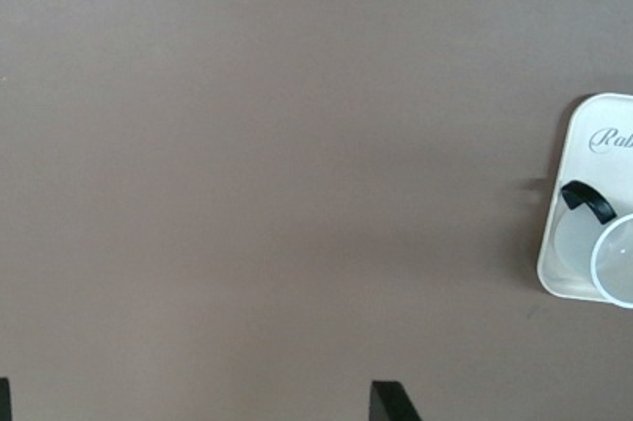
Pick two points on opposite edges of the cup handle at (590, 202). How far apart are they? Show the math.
True span ≈ 5.8 cm
Endpoints: (561, 188), (616, 215)
Span in the image = √((616 − 561)² + (215 − 188)²) = 61 px
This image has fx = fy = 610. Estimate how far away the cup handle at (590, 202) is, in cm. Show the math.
Depth = focal length × true span / span in the image = 610 × 5.8 / 61 = 58.0 cm
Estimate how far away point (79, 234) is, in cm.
67.1
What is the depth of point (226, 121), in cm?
64.1
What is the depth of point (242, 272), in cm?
67.3
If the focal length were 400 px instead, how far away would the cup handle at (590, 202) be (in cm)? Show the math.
Depth = focal length × true span / span in the image = 400 × 5.8 / 61 = 38.0 cm
